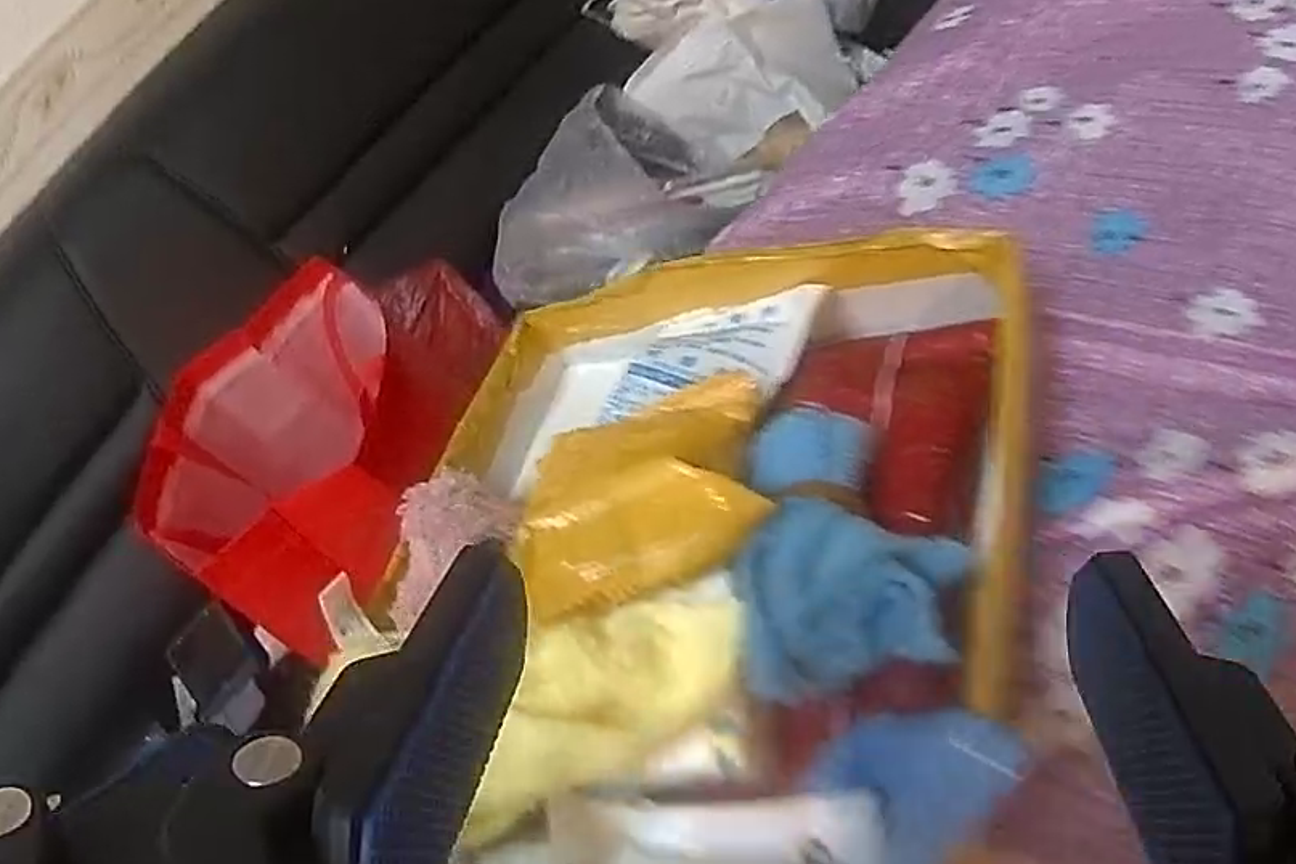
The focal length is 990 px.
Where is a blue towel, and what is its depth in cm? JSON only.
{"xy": [839, 596], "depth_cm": 20.4}
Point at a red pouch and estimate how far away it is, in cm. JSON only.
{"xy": [286, 452], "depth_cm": 69.0}
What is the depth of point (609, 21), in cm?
113.3
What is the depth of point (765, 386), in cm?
27.6
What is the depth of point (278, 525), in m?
0.513
